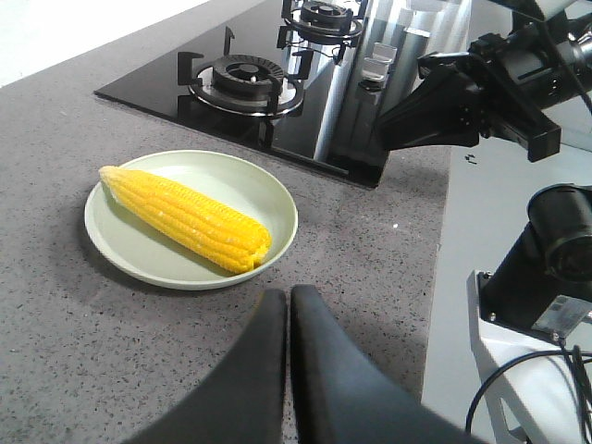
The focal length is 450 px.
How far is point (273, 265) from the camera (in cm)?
40.3
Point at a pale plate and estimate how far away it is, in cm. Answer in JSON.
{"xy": [130, 244], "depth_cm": 38.9}
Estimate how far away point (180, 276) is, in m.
0.38
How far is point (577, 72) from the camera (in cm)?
32.9
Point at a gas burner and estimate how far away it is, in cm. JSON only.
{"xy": [247, 85], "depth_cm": 61.5}
